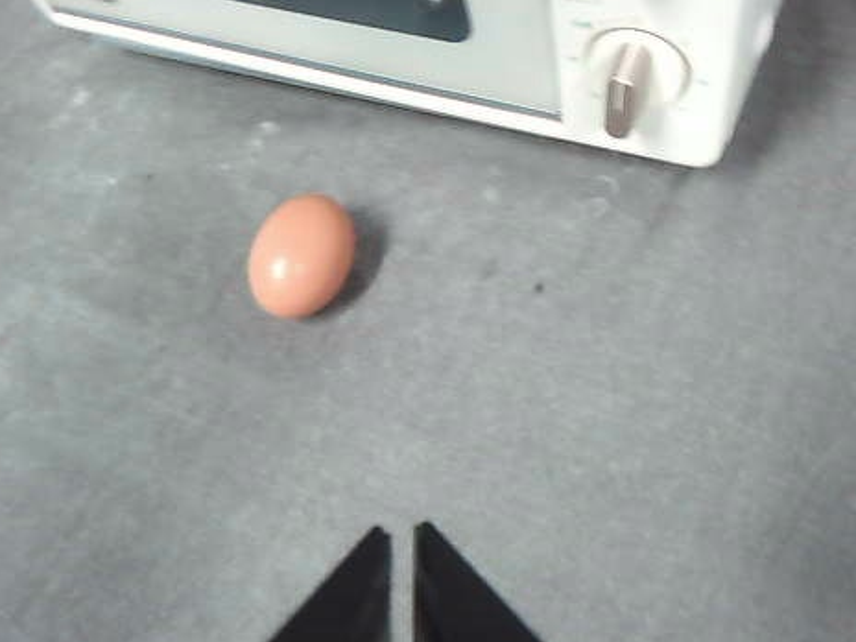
> Distance the end effector must still advance to come level with the toaster oven @ [598, 28]? Roughly is fine.
20 cm
> Distance the end effector must still advance to come level with the egg @ [303, 246]? Roughly is fine.
24 cm
> Relative to the gripper's current aim, how far over and up or down is the toaster oven @ [598, 28]? Roughly is fine.
right: 7 cm, up: 7 cm
> Is the arm lined up on the egg @ [303, 246], give or take 3 cm? Write 1 for yes and 0 for no.
0
